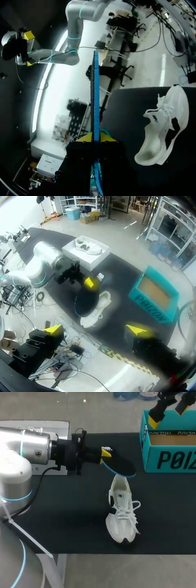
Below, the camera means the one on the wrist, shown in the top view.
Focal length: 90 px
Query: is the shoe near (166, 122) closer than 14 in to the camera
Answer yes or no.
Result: yes
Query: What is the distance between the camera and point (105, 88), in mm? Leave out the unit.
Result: 3368
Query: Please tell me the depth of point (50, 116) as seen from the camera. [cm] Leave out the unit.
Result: 302.7
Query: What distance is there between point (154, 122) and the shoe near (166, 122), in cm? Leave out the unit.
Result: 5.7
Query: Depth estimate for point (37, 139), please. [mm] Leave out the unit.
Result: 2852
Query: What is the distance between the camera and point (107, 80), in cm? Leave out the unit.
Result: 335.7
